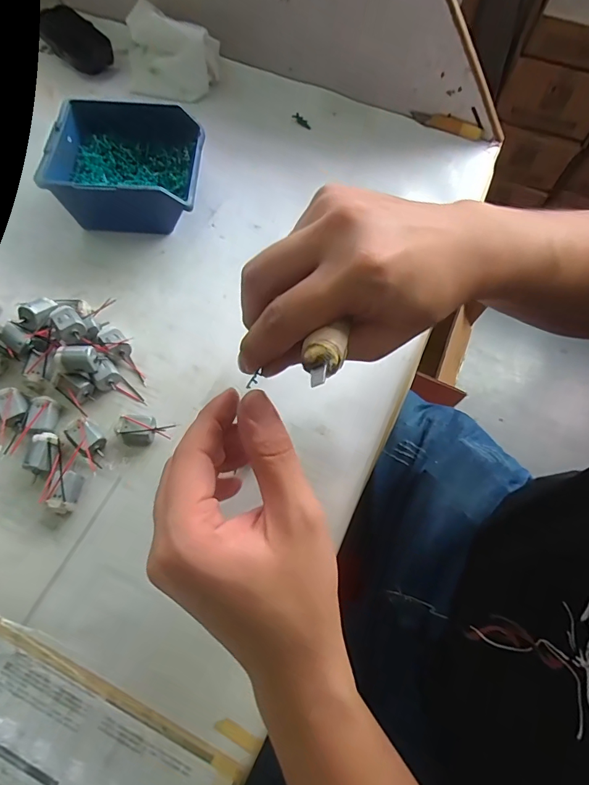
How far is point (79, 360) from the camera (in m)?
0.306
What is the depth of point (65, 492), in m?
0.286
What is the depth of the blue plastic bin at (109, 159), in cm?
38.8
